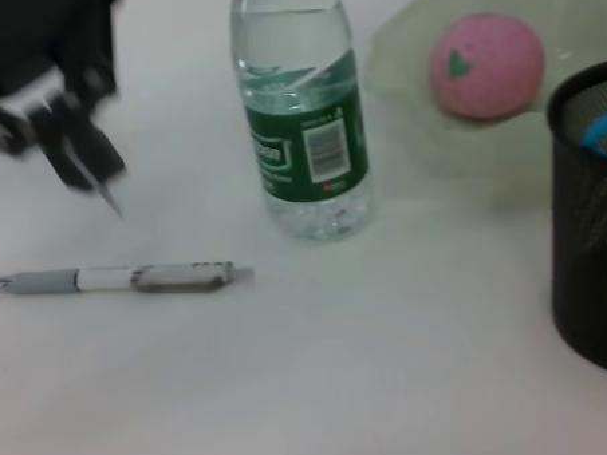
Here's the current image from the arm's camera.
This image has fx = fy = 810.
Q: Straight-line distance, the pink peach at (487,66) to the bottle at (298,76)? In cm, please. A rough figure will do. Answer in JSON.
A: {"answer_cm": 15}
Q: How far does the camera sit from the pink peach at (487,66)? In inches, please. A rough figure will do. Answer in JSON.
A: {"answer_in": 19}
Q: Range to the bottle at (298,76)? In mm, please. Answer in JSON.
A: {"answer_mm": 378}
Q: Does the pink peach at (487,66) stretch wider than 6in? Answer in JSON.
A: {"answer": false}
